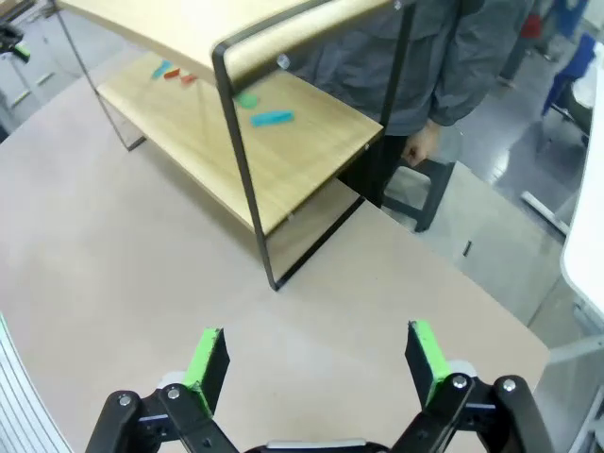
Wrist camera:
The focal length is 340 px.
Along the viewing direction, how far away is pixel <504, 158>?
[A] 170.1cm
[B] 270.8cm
[A]
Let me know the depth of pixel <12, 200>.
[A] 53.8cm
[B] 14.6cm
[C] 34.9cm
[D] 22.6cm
[A]
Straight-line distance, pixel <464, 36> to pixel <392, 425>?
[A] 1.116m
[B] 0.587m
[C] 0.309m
[B]
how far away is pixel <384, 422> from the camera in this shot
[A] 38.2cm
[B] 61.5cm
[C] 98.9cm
[A]
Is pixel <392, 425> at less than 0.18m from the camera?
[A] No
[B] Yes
[A]
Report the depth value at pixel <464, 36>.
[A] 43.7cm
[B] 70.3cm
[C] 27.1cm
[A]
